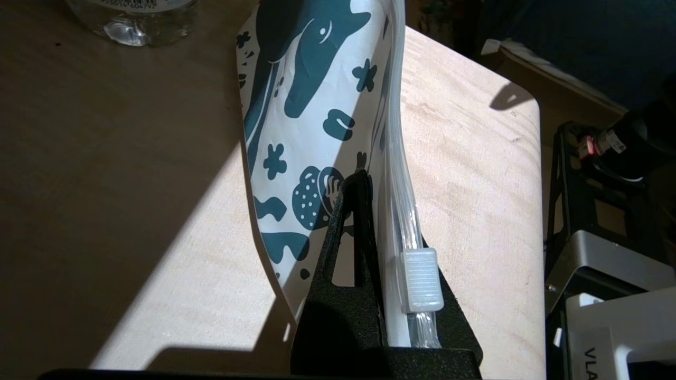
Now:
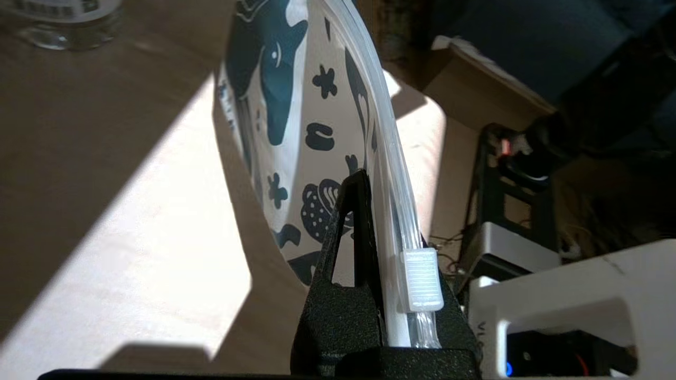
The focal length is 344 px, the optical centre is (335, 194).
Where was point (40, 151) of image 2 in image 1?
[121, 150]
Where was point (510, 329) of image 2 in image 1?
[629, 358]
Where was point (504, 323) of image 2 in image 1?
[623, 351]
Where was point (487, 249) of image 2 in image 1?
[583, 261]
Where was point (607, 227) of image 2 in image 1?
out of view
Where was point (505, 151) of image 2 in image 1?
[589, 150]
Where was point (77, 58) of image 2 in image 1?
[155, 54]
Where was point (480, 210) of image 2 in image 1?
[567, 217]
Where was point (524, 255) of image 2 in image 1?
[629, 268]
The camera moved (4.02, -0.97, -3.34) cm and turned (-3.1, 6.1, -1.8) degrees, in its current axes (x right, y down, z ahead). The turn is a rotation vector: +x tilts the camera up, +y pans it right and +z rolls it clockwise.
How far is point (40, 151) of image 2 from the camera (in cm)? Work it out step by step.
Match in image 1: (121, 150)
Lens distortion: small
Without the rotation = (121, 150) rotated by (3.1, -6.1, 1.8) degrees = (66, 119)
Parallax in y = 119 - 151 = -32 px
Pixels from centre = 119 - 194 = -75 px
Depth = (focal length * move down - pixels from centre * move ahead) / parallax = (344 * (-0.97) - (-75) * (-3.34)) / (-32) = (-333.68 - 250.5) / (-32) = -584.18 / (-32) = 18.3 cm
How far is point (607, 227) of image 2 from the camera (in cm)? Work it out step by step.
Match in image 1: out of view, so can't triangulate
Estimated depth ≈ 161.3 cm
